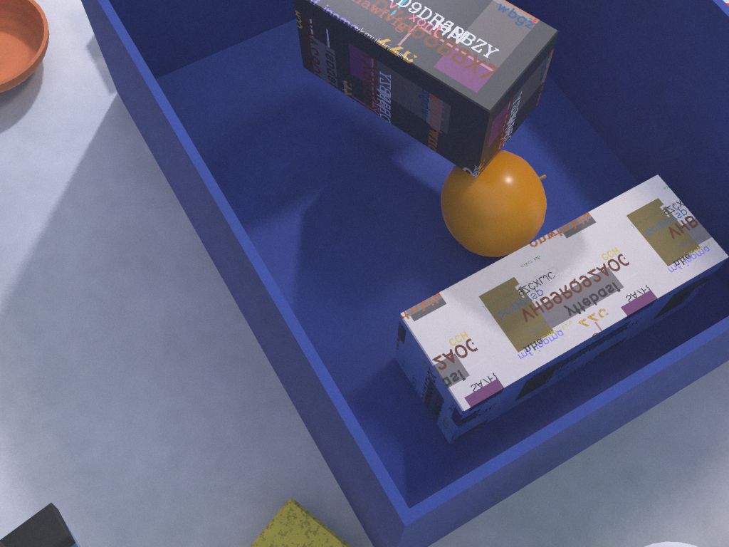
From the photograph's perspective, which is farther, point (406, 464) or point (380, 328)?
point (380, 328)

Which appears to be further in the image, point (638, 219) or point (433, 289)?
point (433, 289)

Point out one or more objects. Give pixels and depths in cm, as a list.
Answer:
- box (433, 67): 47.4 cm

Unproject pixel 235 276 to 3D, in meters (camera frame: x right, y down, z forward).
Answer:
(-0.075, 0.002, 0.489)

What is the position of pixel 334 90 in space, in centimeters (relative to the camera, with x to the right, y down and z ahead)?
(-2.3, -13.9, 64.1)

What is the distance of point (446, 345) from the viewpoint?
0.478 m

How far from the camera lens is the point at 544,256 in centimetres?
50.3

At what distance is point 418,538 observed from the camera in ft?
1.374

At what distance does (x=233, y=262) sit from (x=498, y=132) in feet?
0.580

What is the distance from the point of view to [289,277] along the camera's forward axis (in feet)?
1.880

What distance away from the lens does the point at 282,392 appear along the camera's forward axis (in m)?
0.541

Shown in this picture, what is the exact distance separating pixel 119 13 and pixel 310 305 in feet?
0.780

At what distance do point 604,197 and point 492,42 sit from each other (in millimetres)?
178

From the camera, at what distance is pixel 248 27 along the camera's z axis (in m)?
0.650

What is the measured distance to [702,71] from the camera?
1.637 feet

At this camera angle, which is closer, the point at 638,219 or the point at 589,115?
the point at 638,219

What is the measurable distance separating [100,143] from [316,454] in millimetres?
282

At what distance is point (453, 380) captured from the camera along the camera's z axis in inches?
18.45
